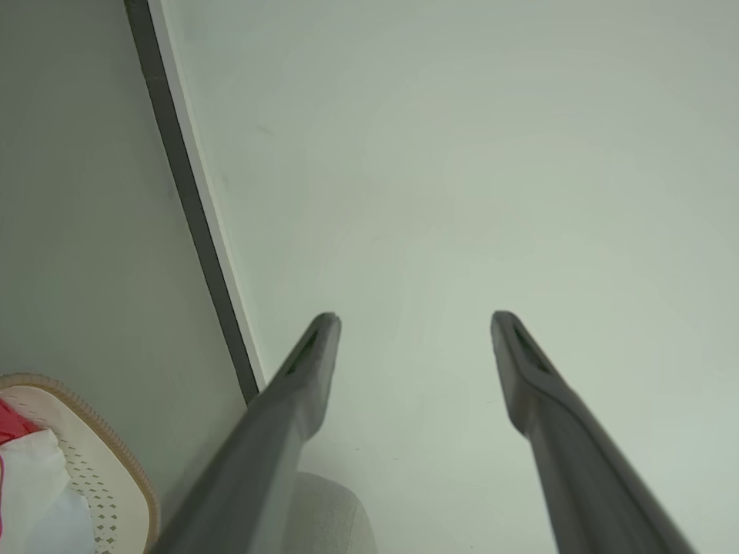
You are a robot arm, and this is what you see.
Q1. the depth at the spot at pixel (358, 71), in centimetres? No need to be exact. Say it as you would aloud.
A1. Sixty-three centimetres

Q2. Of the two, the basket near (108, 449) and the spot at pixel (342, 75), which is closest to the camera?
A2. The basket near (108, 449)

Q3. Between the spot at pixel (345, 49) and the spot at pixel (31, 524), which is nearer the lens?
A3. The spot at pixel (31, 524)

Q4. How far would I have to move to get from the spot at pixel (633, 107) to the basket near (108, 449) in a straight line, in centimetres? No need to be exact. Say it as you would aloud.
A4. Eighty-seven centimetres

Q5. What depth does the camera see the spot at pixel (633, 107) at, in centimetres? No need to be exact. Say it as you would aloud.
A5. Fifty-seven centimetres

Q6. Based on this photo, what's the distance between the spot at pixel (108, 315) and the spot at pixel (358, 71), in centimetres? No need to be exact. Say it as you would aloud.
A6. Fifty-five centimetres

